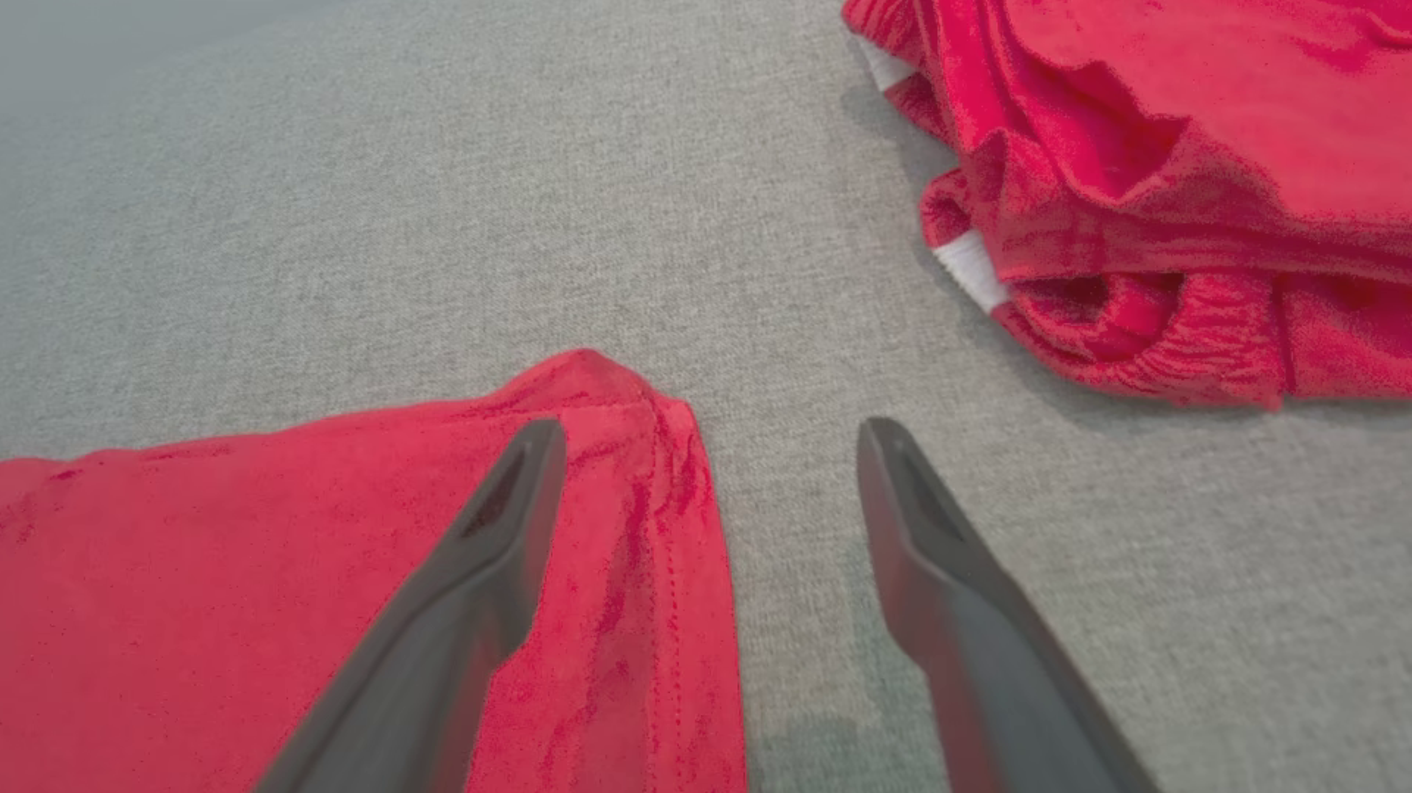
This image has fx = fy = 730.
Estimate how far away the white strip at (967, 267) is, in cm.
16.8
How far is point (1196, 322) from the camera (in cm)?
12.2
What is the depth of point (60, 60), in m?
0.644
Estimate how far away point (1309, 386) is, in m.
0.133
